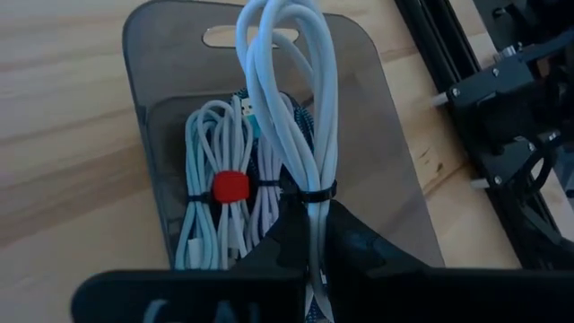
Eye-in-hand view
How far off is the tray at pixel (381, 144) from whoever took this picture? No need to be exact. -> about 29 cm
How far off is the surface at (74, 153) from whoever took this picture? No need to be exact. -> about 17 cm
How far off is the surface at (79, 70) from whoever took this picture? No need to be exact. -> about 18 cm
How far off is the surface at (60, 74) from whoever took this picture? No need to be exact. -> about 17 cm
